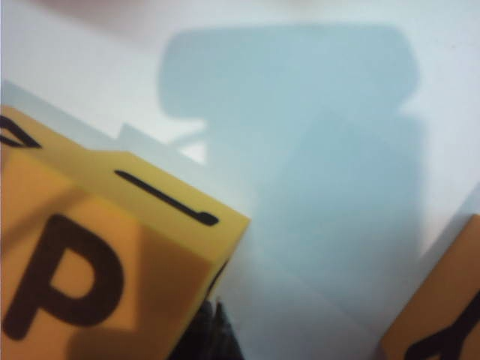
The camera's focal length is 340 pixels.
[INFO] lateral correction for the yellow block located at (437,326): right
